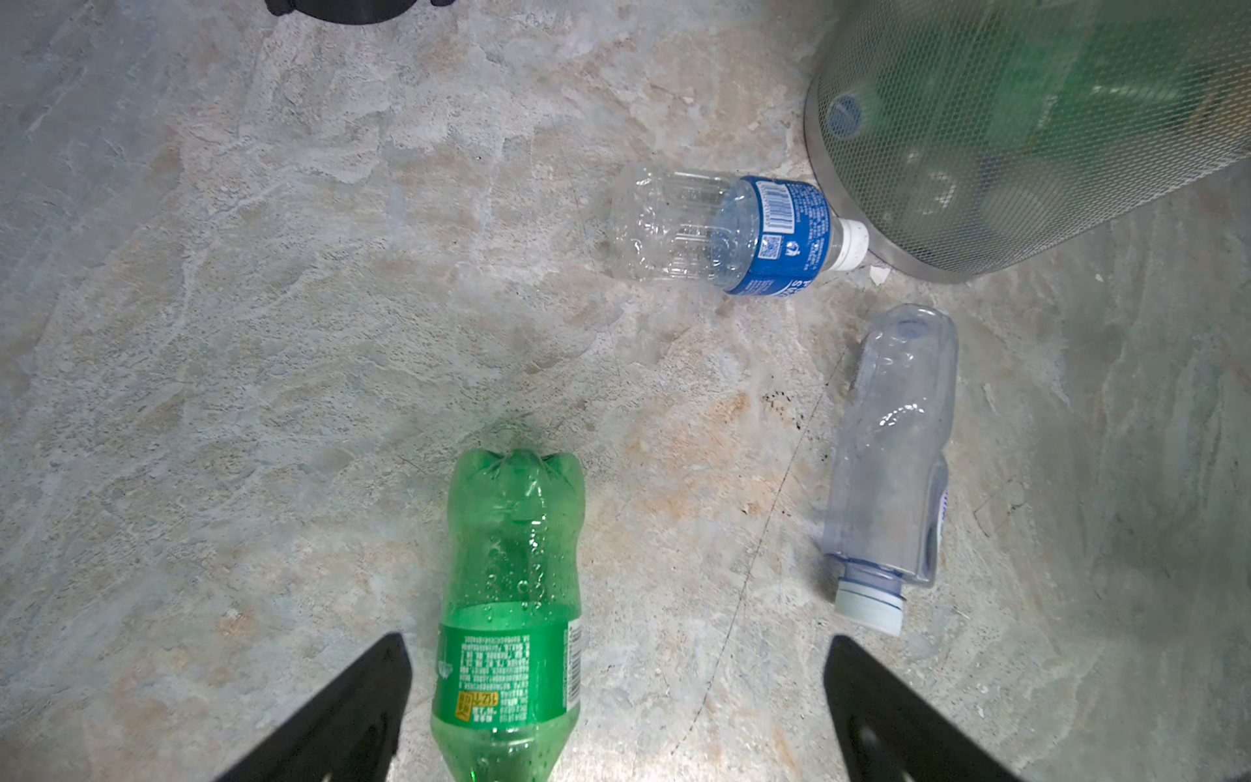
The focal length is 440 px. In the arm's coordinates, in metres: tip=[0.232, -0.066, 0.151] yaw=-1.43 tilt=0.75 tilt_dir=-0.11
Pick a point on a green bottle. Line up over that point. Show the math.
Green bottle: at (510, 575)
Spot straight below the gripper: (560, 592)
Error right in the image ≈ -0.020 m
Error up in the image ≈ 0.007 m
Image right, in the arm's axes = (cos(yaw), sin(yaw)) = (cos(-1.43), sin(-1.43)) = (0.140, -0.990)
Image up, in the arm's axes = (-sin(yaw), cos(yaw)) = (0.990, 0.140)
Move = error right × image right + error up × image up = -0.020 × (0.140, -0.990) + 0.007 × (0.990, 0.140) = (0.004, 0.021) m
New position = tip + move = (0.232, -0.066) + (0.004, 0.021) = (0.236, -0.045) m
Length of the move = √(0.004² + 0.021²) = 0.021 m
Lined up before the move (within 0.02 m)? 0.021 ≥ 0.02, so no
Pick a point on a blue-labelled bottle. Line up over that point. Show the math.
Blue-labelled bottle: at (732, 230)
Spot straight below the gripper: (560, 592)
Error right in the image ≈ 0.088 m
Error up in the image ≈ 0.169 m
Image right, in the arm's axes = (cos(yaw), sin(yaw)) = (cos(-1.43), sin(-1.43)) = (0.140, -0.990)
Image up, in the arm's axes = (-sin(yaw), cos(yaw)) = (0.990, 0.140)
Move = error right × image right + error up × image up = 0.088 × (0.140, -0.990) + 0.169 × (0.990, 0.140) = (0.180, -0.063) m
New position = tip + move = (0.232, -0.066) + (0.180, -0.063) = (0.412, -0.129) m
Length of the move = √(0.180² + (-0.063)²) = 0.191 m
Lined up before the move (within 0.02 m)? 0.191 ≥ 0.02, so no
